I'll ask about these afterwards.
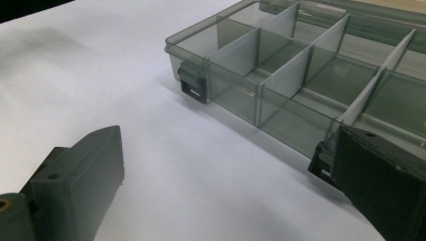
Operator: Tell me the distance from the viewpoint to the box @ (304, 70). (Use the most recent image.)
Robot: ~0.194 meters.
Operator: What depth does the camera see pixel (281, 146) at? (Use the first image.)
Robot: ~0.169 meters.
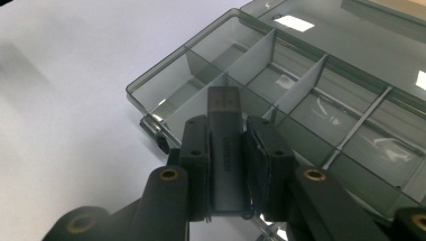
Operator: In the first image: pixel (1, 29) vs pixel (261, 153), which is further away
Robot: Pixel (1, 29).
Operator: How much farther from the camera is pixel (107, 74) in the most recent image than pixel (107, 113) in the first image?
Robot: 0.055 meters.
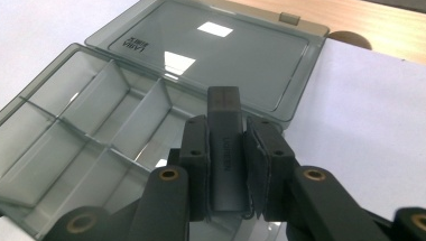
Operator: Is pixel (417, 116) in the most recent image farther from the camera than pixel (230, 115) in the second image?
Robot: Yes.
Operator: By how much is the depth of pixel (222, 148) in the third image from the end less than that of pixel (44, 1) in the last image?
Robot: 0.143 meters.
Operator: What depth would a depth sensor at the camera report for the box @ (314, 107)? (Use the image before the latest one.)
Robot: ~0.211 meters.
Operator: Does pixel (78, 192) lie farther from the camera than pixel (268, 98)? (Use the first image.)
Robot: No.
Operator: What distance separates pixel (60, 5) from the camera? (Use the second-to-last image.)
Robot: ~0.342 meters.
